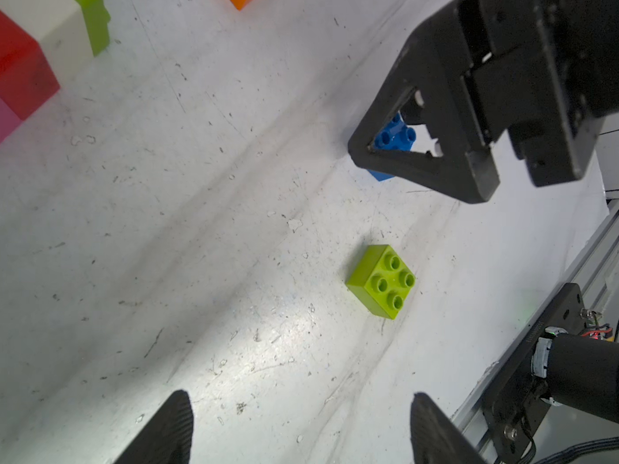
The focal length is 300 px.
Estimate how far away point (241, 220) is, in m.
0.158
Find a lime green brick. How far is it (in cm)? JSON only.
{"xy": [382, 282], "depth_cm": 17.8}
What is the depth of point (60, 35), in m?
0.102
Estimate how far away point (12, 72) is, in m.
0.095
